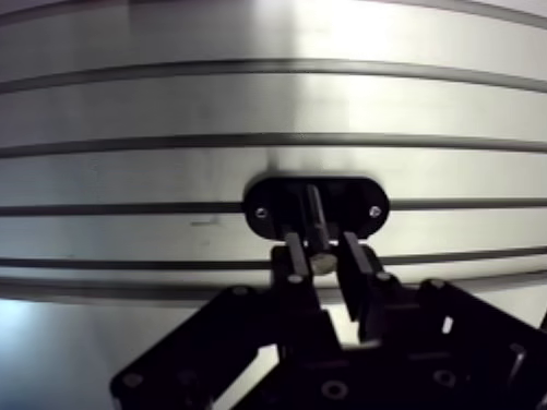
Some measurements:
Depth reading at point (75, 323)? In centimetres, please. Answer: 32.4 centimetres, roughly.
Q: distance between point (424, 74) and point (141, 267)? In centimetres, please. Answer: It comes to 25.8 centimetres.
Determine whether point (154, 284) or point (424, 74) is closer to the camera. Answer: I'd say point (424, 74).
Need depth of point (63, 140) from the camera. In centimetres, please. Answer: That's 26.7 centimetres.
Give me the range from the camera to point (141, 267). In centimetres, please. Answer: 31.9 centimetres or so.
